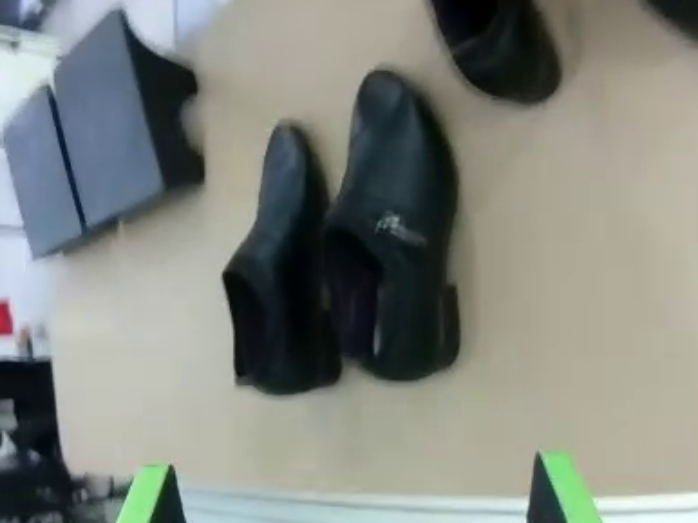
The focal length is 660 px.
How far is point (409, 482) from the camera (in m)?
0.562
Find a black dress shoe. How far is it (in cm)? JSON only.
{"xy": [391, 216], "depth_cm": 49.4}
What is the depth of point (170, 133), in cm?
76.0
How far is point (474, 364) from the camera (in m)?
0.521
